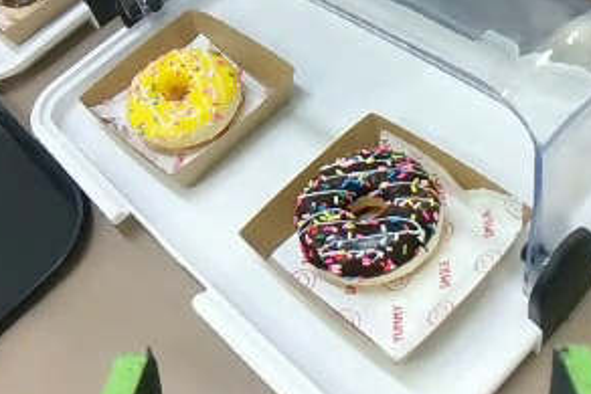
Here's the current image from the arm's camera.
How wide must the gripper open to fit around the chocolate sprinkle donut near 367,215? The real-world width of the chocolate sprinkle donut near 367,215 is close to 9.2 cm.
